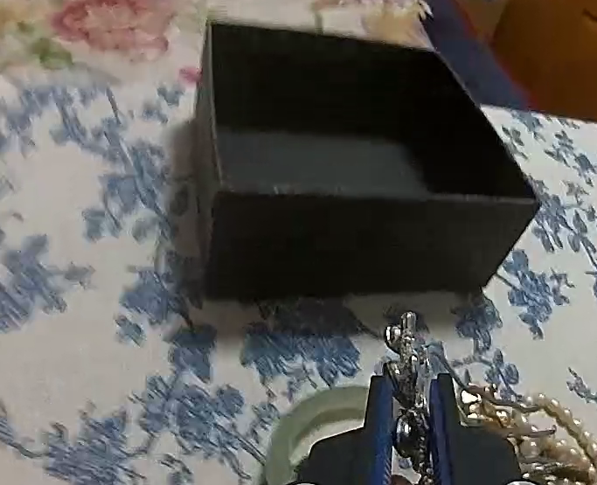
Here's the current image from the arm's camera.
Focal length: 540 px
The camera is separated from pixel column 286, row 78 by 27.2 centimeters.
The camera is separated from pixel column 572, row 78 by 148.9 centimeters.
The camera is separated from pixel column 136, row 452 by 15.9 centimeters.
